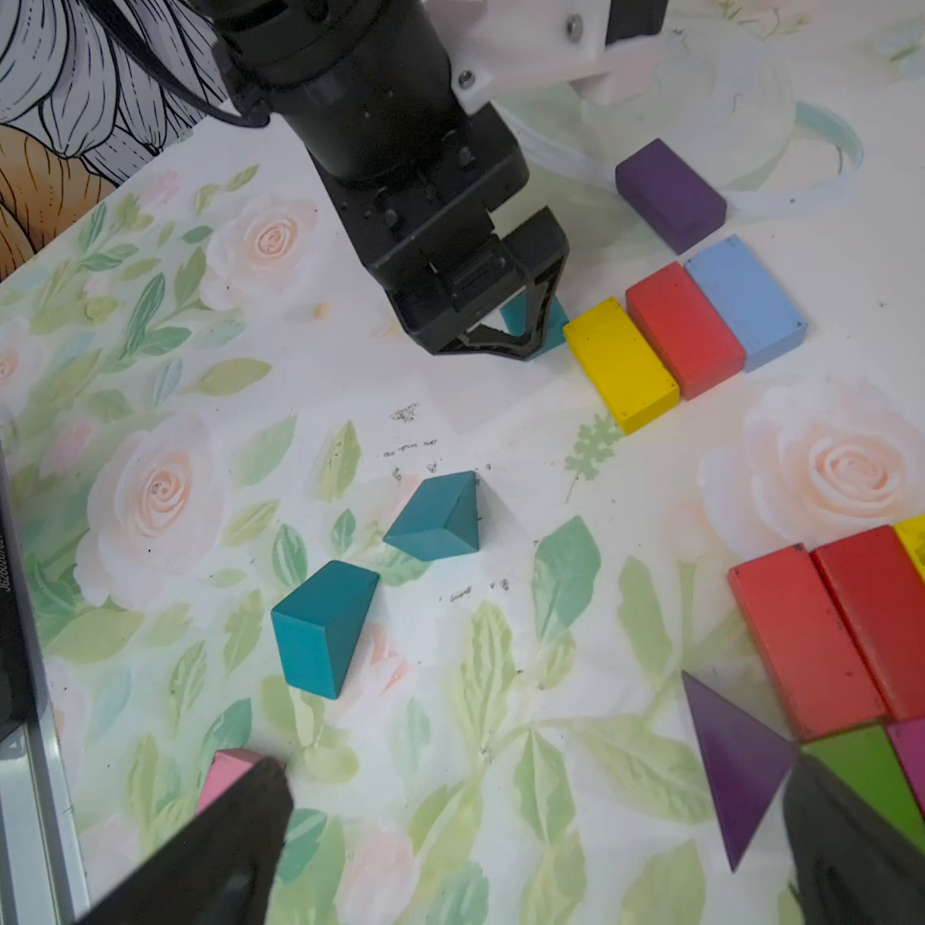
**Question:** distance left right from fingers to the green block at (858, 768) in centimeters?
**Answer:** 10.7 right

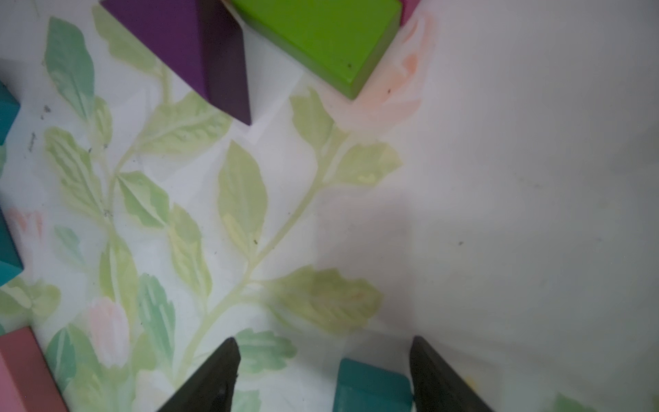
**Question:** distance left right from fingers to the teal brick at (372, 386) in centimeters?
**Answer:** 1.9 right

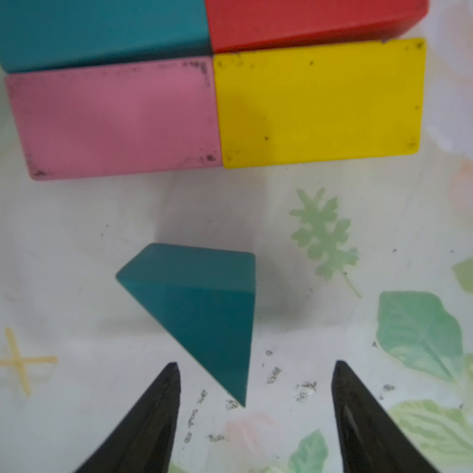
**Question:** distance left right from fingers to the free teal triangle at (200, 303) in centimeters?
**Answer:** 1.8 left

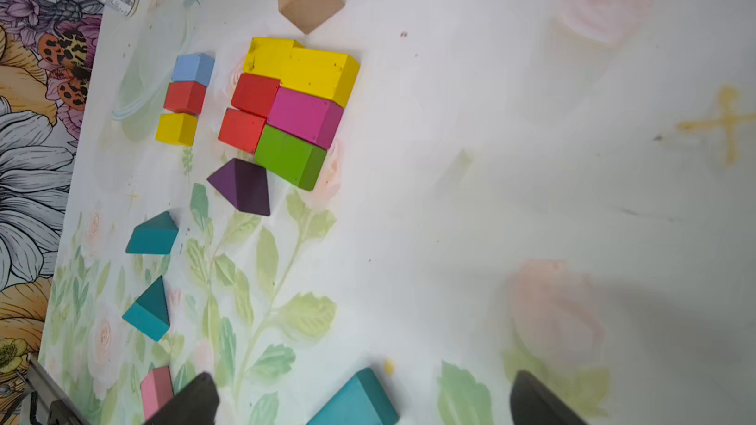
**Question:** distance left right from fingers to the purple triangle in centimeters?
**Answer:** 9.5 left

